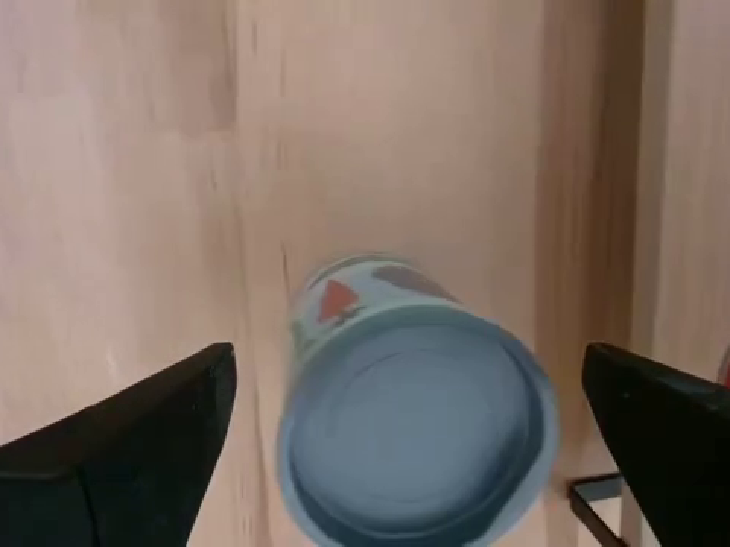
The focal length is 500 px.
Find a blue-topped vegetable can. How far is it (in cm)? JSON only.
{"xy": [412, 418], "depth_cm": 10.9}
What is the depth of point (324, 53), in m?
0.17
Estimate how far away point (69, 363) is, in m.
0.17
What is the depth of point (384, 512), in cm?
10.9
